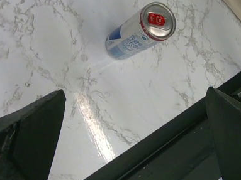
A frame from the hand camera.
In the real world, how wide is the silver can at <143, 30>? Measure in centimetres. No need to be exact.
Answer: 5 cm
